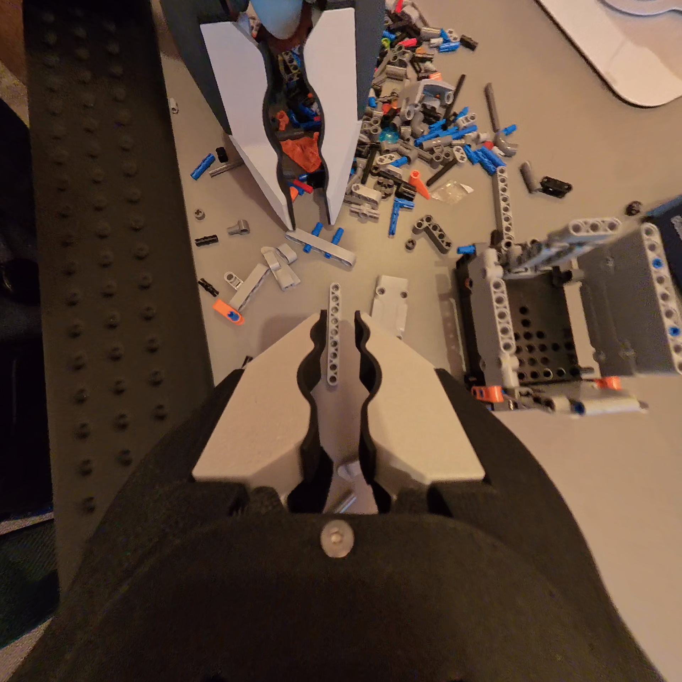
Report the depth value at the surface at (x=293, y=429).
a. 7.3 cm
b. 16.0 cm
a
Could you work out the distance between the surface at (x=433, y=643) and the surface at (x=665, y=496)?
a. 25.1 cm
b. 17.5 cm
a
Which is at a greater distance from the camera, the surface at (x=287, y=82) or the surface at (x=615, y=552)?
a. the surface at (x=615, y=552)
b. the surface at (x=287, y=82)
b
Estimate how far from the lens the surface at (x=665, y=496) is.
a. 2.4 cm
b. 9.3 cm
c. 4.7 cm
d. 18.4 cm
d
camera to the surface at (x=626, y=386) distance pls
a. 19.7 cm
b. 9.9 cm
c. 39.1 cm
a
Need depth of the surface at (x=433, y=643) from the camera.
a. 3.9 cm
b. 1.8 cm
a
At what distance from the camera does the surface at (x=264, y=102) appear?
a. 31.3 cm
b. 142.9 cm
c. 14.7 cm
d. 66.9 cm
c
